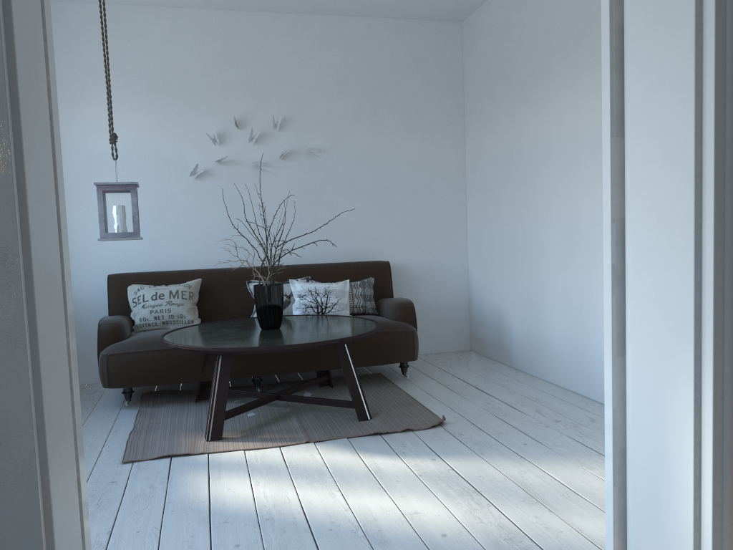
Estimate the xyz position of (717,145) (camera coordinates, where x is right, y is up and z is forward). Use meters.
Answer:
(0.72, 0.29, 1.31)

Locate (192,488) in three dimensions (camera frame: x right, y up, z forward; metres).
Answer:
(-0.74, -0.86, 2.70)

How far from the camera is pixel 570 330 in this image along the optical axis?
403 centimetres

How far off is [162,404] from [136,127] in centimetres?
212

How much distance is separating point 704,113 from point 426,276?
413cm

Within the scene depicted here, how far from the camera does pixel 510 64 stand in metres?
4.60

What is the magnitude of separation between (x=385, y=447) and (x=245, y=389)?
162 centimetres

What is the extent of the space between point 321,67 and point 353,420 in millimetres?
2946

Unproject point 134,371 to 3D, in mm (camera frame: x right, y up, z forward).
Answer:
(-1443, -527, 3954)

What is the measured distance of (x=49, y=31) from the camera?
1261 mm

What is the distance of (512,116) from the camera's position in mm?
4607

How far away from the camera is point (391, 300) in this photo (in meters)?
4.75

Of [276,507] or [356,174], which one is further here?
[356,174]

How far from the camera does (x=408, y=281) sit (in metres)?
5.40

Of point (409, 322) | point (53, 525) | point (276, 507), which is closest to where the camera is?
point (53, 525)

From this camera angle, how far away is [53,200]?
1205 millimetres

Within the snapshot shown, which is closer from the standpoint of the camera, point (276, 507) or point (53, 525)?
point (53, 525)

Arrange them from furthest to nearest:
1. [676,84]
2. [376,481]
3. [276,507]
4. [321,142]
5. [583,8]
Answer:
[321,142]
[583,8]
[376,481]
[276,507]
[676,84]

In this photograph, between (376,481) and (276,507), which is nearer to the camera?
(276,507)

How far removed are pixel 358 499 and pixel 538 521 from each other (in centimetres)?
69

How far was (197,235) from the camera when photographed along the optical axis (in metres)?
4.94

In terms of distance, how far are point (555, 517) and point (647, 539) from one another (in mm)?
769

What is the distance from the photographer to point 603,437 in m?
3.14
